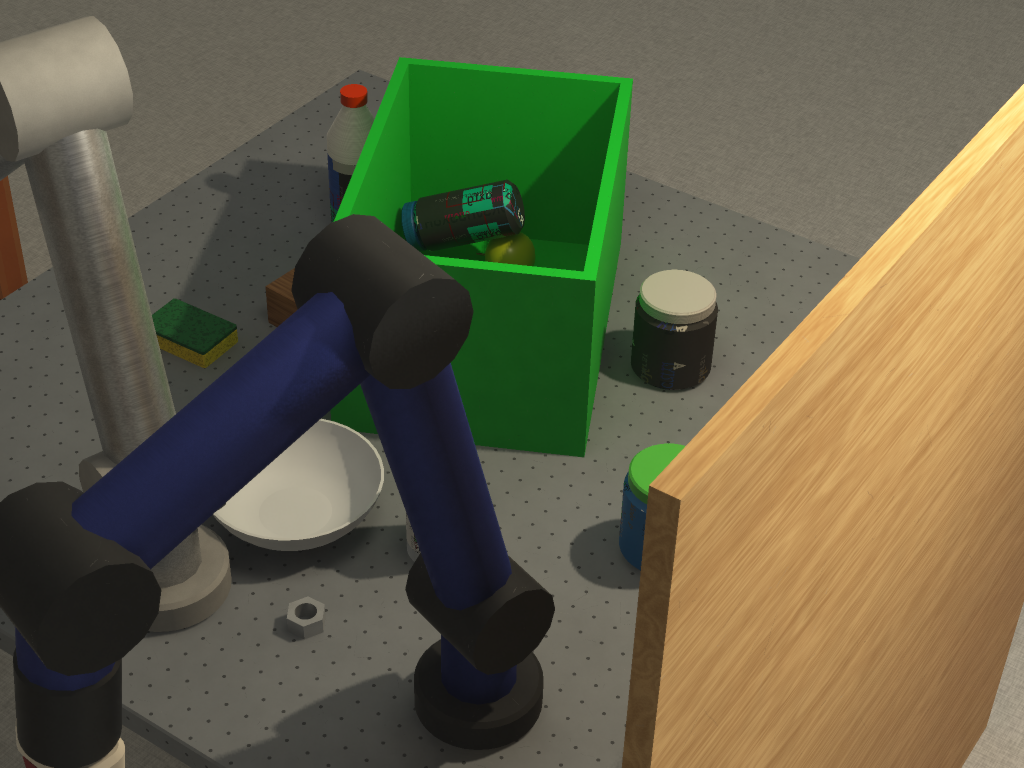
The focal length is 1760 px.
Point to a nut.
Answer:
[303,610]

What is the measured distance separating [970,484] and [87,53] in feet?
2.84

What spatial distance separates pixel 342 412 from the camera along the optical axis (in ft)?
5.84

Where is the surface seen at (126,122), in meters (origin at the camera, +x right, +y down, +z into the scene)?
(-0.304, -0.207, 1.389)

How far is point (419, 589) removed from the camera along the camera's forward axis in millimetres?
1432

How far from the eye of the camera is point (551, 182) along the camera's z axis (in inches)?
79.02

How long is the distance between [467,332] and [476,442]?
60.6cm

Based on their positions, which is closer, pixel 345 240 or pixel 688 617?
pixel 688 617

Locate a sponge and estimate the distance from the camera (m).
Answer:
(193,333), 1.873 m

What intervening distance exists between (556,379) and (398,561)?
0.23 metres

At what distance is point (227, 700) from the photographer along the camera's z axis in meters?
1.52

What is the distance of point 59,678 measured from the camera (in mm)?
1115

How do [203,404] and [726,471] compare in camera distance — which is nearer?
[726,471]

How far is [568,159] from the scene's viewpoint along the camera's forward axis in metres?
1.99

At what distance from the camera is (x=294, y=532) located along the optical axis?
1674 mm

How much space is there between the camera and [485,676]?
1.46 metres

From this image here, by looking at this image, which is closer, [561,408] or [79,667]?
[79,667]

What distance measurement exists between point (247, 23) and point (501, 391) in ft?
7.54

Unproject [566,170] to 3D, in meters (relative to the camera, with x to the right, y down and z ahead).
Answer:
(0.062, -0.242, 1.994)
